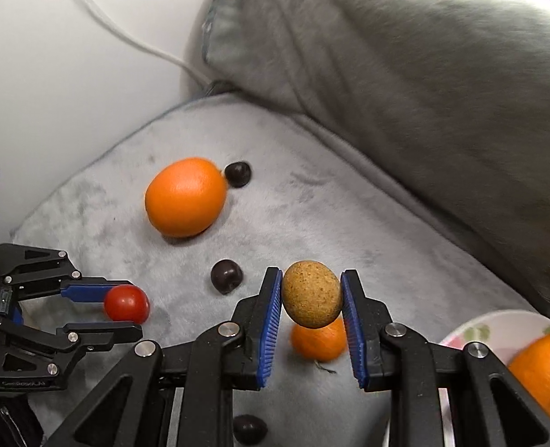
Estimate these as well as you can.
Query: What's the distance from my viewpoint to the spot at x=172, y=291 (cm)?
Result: 21.5
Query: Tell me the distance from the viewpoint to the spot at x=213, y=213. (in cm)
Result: 23.1
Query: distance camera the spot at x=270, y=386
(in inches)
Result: 6.5
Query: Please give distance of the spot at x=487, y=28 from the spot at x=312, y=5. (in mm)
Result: 156
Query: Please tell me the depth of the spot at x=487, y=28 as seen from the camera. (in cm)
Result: 8.7
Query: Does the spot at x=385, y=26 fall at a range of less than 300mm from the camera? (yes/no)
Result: Yes
